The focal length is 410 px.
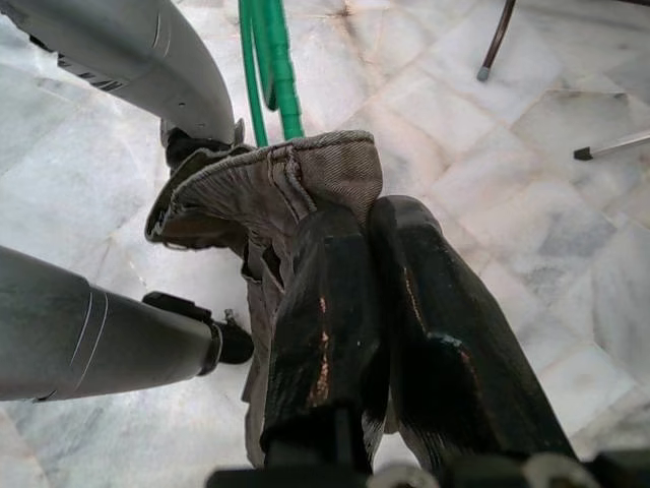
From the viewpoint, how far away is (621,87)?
994 mm

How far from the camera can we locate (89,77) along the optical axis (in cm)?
33.0

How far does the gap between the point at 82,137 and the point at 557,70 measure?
1.124 m

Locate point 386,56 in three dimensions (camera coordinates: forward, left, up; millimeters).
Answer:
(995, -151, 447)

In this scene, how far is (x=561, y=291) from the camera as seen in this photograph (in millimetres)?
855

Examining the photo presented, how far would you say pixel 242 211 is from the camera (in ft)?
0.374

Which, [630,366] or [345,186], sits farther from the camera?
[630,366]

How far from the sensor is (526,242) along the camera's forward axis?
2.889 ft

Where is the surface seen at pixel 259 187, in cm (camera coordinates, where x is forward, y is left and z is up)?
(9.8, 1.6, 1.3)

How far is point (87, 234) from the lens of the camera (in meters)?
0.827

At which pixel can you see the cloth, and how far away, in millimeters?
[284, 187], 91 millimeters

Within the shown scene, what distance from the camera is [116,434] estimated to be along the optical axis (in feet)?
2.332

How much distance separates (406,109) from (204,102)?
2.161ft

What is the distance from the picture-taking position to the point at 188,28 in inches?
13.75

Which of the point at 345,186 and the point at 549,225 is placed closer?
the point at 345,186

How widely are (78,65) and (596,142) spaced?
1.046 m

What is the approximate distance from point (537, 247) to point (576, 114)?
35.6 centimetres

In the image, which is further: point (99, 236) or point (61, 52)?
point (99, 236)
